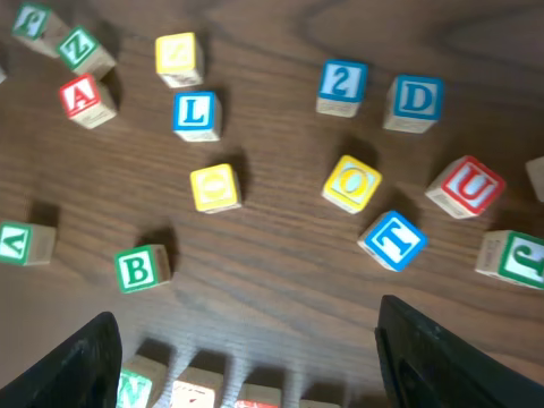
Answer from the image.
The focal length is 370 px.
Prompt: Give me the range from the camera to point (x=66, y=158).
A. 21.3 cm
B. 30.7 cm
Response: B

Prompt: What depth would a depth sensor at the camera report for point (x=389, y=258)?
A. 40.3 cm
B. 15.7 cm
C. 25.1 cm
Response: C

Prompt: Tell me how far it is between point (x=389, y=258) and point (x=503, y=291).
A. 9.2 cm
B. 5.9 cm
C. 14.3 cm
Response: A

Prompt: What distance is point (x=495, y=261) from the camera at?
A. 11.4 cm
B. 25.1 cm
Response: B

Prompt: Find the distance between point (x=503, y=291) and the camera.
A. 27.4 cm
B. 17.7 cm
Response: A

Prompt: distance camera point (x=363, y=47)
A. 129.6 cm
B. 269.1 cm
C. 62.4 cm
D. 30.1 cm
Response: D

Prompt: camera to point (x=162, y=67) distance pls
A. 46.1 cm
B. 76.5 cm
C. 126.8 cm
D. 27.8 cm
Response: D

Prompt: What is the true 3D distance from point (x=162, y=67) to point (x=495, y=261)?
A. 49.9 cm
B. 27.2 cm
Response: B

